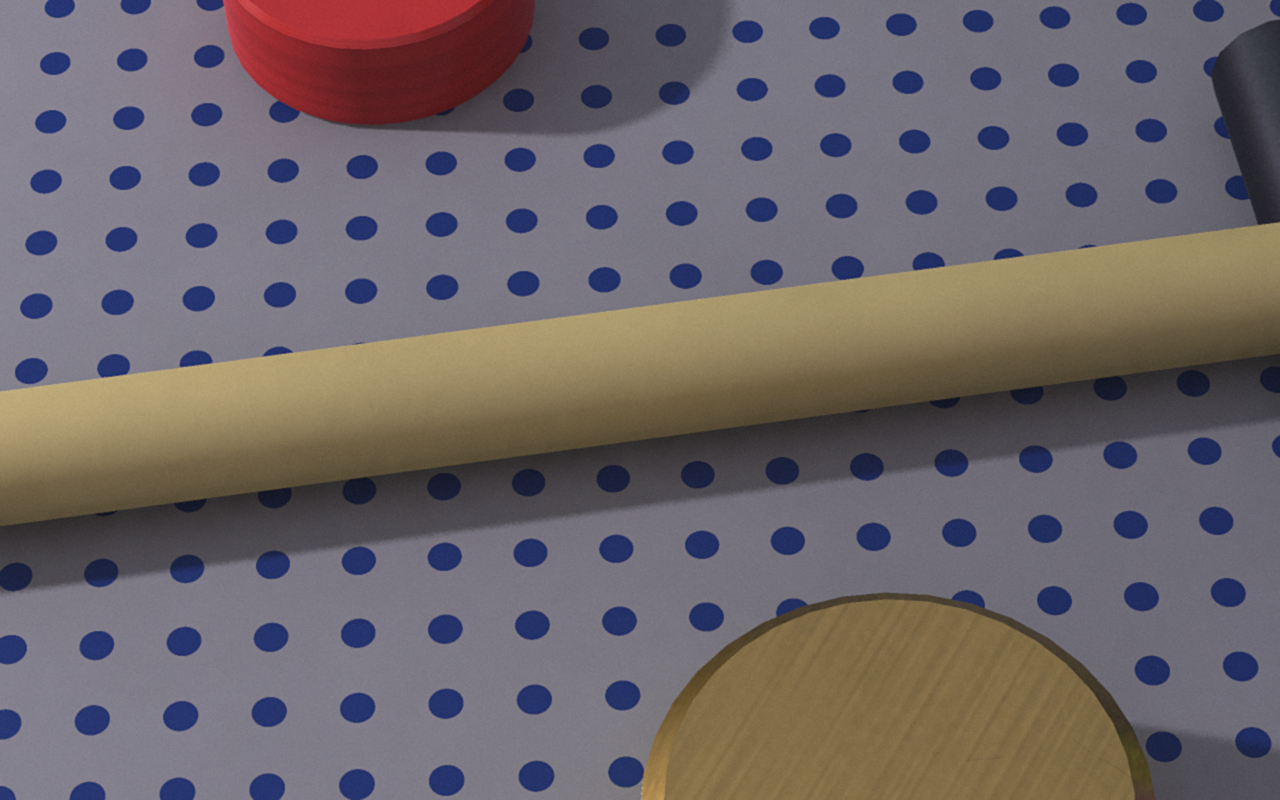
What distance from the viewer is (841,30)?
725mm

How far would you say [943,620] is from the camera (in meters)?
0.60

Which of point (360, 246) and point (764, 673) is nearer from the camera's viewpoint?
point (764, 673)

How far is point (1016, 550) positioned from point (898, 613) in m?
0.06

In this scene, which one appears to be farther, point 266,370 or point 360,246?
point 360,246

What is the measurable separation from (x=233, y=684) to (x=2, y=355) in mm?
90

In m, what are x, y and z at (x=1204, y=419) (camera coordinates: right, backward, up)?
(0.106, -0.664, -0.004)

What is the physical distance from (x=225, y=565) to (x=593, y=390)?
75 millimetres

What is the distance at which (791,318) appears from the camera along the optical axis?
64.9 centimetres

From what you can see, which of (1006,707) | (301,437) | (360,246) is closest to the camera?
(1006,707)

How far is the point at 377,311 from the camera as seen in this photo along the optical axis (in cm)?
68.4

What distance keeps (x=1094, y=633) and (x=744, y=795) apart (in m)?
0.09

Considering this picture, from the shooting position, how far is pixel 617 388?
645 mm

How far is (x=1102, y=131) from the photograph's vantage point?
707 millimetres

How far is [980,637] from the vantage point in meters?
0.59

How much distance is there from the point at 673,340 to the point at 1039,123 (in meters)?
0.11

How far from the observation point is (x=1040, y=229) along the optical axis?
2.272ft

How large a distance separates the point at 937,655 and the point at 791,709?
2.7 centimetres

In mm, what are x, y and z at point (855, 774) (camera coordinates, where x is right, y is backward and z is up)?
(35, -580, -62)

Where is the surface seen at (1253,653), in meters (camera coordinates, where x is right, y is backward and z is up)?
(0.110, -0.633, -0.046)

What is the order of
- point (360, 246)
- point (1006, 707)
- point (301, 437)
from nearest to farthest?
point (1006, 707), point (301, 437), point (360, 246)

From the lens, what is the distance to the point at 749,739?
58.4cm

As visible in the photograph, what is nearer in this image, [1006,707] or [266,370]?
[1006,707]
